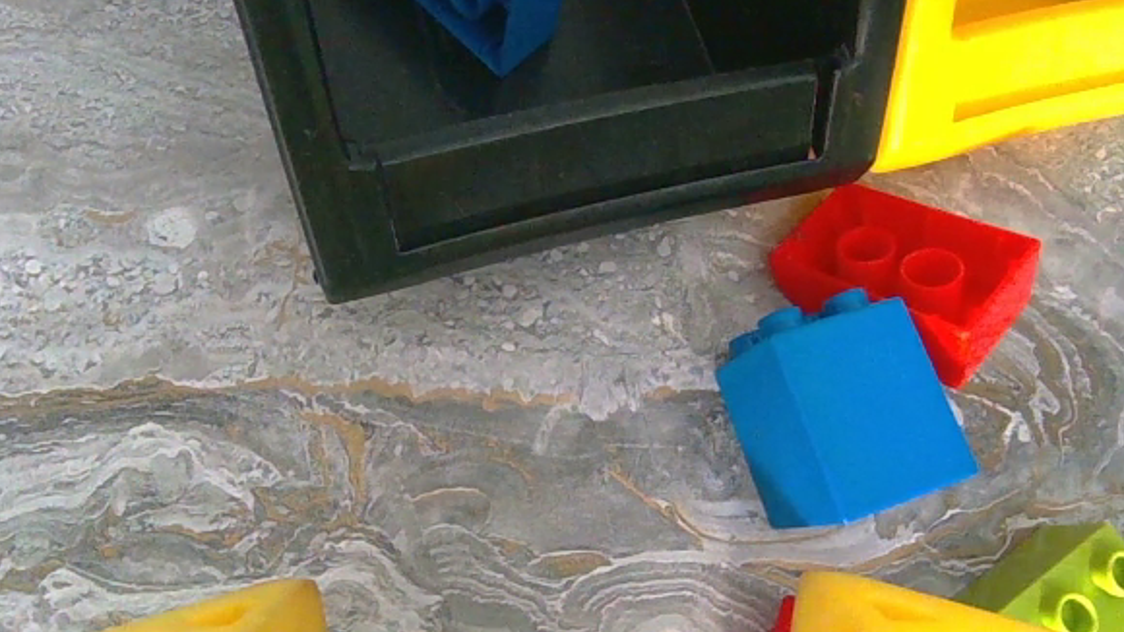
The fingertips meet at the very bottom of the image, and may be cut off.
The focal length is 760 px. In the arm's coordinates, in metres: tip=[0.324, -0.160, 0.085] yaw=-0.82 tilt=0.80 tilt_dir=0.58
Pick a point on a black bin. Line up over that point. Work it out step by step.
Black bin: pixel (516, 171)
Spot straight below the gripper: (499, 610)
Error right in the picture ≈ -0.003 m
Error up in the picture ≈ 0.078 m
Picture right, in the arm's axes = (cos(yaw), sin(yaw)) = (cos(-0.82), sin(-0.82)) = (0.682, -0.731)
Picture up, in the arm's axes = (-sin(yaw), cos(yaw)) = (0.731, 0.682)
Move = error right · picture right + error up · picture up = -0.003 · (0.682, -0.731) + 0.078 · (0.731, 0.682) = (0.055, 0.055) m
Goal = tip + move = (0.324, -0.160) + (0.055, 0.055) = (0.379, -0.105) m
Distance to move = √(0.055² + 0.055²) = 0.078 m
Lined up before the move (within 0.02 m)? 0.078 ≥ 0.02, so no
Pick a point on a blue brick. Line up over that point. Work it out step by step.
Blue brick: pixel (847, 427)
Spot straight below the gripper: (499, 610)
Error right in the picture ≈ 0.063 m
Error up in the picture ≈ 0.034 m
Picture right, in the arm's axes = (cos(yaw), sin(yaw)) = (cos(-0.82), sin(-0.82)) = (0.682, -0.731)
Picture up, in the arm's axes = (-sin(yaw), cos(yaw)) = (0.731, 0.682)
Move = error right · picture right + error up · picture up = 0.063 · (0.682, -0.731) + 0.034 · (0.731, 0.682) = (0.068, -0.023) m
Goal = tip + move = (0.324, -0.160) + (0.068, -0.023) = (0.392, -0.183) m
Distance to move = √(0.068² + (-0.023)²) = 0.072 m
Lined up before the move (within 0.02 m)? 0.072 ≥ 0.02, so no
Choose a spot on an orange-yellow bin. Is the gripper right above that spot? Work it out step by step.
Orange-yellow bin: pixel (1028, 31)
Spot straight below the gripper: (499, 610)
Error right in the picture ≈ 0.107 m
Error up in the picture ≈ 0.118 m
Picture right, in the arm's axes = (cos(yaw), sin(yaw)) = (cos(-0.82), sin(-0.82)) = (0.682, -0.731)
Picture up, in the arm's axes = (-sin(yaw), cos(yaw)) = (0.731, 0.682)
Move = error right · picture right + error up · picture up = 0.107 · (0.682, -0.731) + 0.118 · (0.731, 0.682) = (0.159, 0.002) m
Goal = tip + move = (0.324, -0.160) + (0.159, 0.002) = (0.483, -0.158) m
Distance to move = √(0.159² + 0.002²) = 0.159 m
Lined up (within 0.02 m)? 0.159 ≥ 0.02, so no
